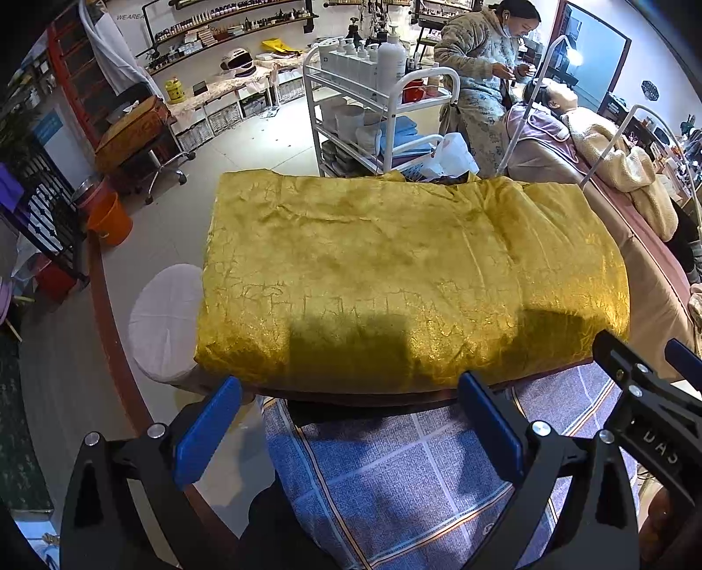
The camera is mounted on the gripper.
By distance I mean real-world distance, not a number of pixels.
Pixel x=172, y=293 from pixel x=150, y=387, distance? No need to be exact. Spell it out. seventy-five centimetres
Which of pixel x=334, y=78 and pixel x=375, y=79 is the camera farther from? pixel x=334, y=78
Estimate the distance from the camera to pixel x=150, y=387. No need to be exact. Spell it out. ninety-eight centimetres
How far is pixel x=493, y=256 from where the picture was taken? No need to be exact. Spell it out. twenty-four centimetres
In this picture, how far from the camera is pixel x=185, y=164? No need to be exact. Spell it out. one hundred sixty-two centimetres
In this image, which is closer: pixel x=493, y=276 or pixel x=172, y=293? pixel x=493, y=276
